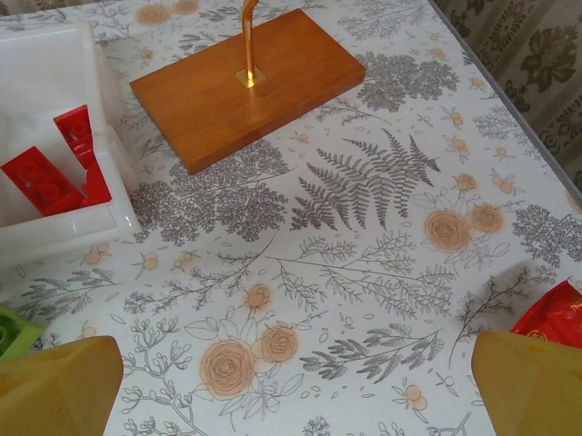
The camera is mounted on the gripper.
Which way is the red rectangular plastic brick @ 31,172, left or right of the gripper jaws? -> Left.
Which way is the orange-brown board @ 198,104, left or right of the gripper jaws? -> Left.
Which way is the white plastic three-compartment tray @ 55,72, left or right of the gripper jaws? -> Left.
